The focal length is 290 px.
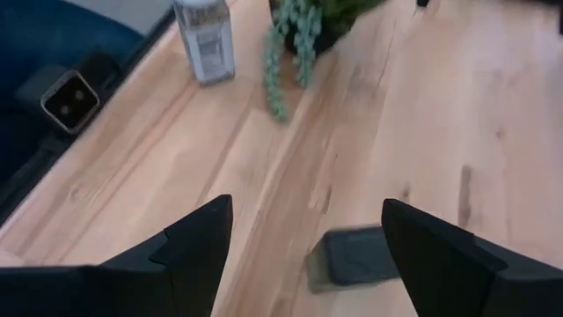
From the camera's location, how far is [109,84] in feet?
0.985

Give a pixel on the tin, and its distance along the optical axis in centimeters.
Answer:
(353, 258), 15.8 centimeters

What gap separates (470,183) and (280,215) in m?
0.190

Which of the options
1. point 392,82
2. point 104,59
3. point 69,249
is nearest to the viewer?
point 69,249

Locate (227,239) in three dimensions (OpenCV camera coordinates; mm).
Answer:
(-19, 27, 97)

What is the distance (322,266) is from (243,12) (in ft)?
1.094

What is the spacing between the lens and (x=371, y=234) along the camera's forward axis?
165 millimetres

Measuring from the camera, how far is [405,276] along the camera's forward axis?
0.297 ft

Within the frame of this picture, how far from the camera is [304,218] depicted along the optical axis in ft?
0.822

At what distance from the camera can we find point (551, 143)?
0.307 metres

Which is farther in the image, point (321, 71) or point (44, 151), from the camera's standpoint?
point (321, 71)

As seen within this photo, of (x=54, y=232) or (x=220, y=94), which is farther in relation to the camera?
(x=220, y=94)

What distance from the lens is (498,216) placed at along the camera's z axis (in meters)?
0.264

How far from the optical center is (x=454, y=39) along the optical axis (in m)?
0.375

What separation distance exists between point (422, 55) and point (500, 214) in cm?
20.7

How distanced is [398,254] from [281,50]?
266 millimetres

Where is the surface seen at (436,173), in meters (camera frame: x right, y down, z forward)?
(0.152, 0.012, 0.281)

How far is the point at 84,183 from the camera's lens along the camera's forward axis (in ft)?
0.823
